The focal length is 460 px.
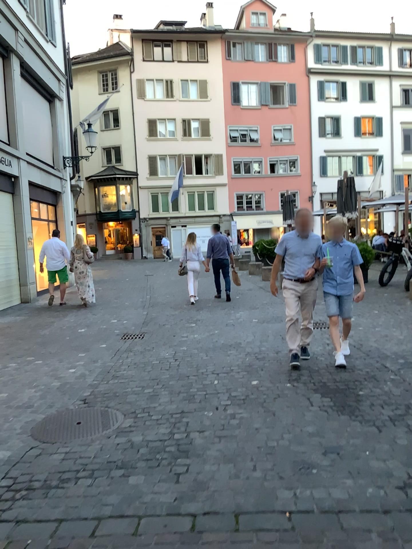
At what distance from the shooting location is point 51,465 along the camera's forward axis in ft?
9.61

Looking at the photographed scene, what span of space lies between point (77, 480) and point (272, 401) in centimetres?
171

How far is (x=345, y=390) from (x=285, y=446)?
126cm

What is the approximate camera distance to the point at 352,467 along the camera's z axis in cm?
264

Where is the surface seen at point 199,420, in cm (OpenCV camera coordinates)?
(-4, 116, 347)

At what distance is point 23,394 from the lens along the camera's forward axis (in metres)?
4.35

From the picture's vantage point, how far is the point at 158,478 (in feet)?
8.68

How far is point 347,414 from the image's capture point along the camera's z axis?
11.3 feet

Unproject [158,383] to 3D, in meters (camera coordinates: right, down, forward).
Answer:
(-0.45, 1.13, 4.47)

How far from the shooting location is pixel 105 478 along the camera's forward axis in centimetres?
270

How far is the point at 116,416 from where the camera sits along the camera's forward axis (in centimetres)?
370

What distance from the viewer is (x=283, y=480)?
8.31 ft

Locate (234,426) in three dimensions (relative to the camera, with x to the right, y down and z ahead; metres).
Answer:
(0.21, 1.15, 3.30)

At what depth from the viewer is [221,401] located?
3863 millimetres
